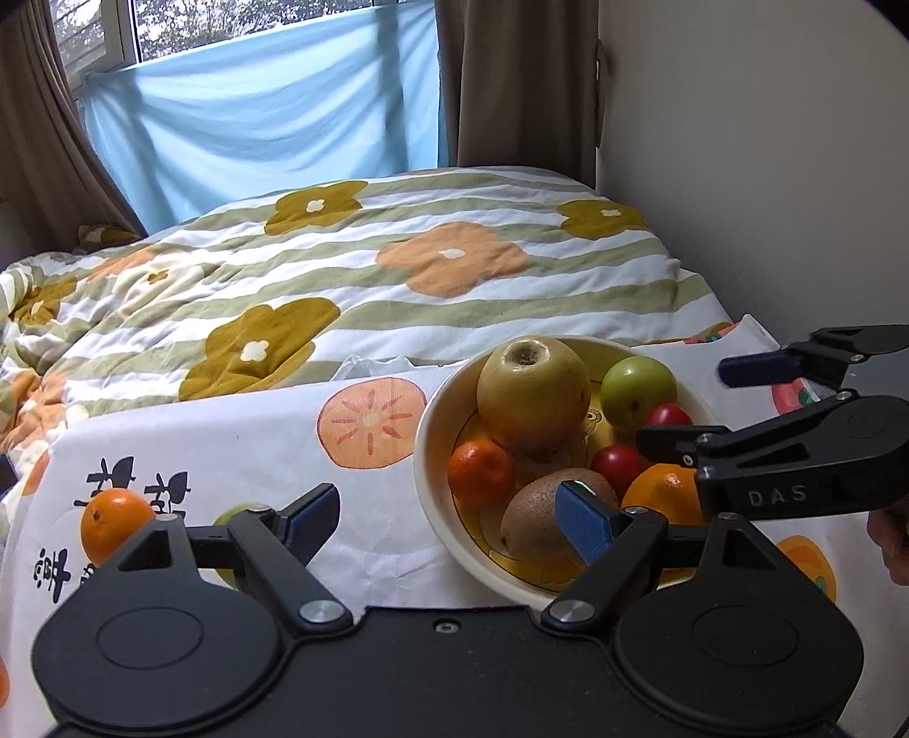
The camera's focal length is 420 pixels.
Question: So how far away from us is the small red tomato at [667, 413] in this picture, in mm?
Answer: Estimated at 219 mm.

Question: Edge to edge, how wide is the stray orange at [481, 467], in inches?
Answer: Maybe 1.5 in.

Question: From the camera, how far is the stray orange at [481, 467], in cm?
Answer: The camera is 22.7 cm from the stray orange at [481, 467].

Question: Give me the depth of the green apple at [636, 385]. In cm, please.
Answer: Its depth is about 24.7 cm.

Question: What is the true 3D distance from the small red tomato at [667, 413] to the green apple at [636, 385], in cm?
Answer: roughly 3.3 cm

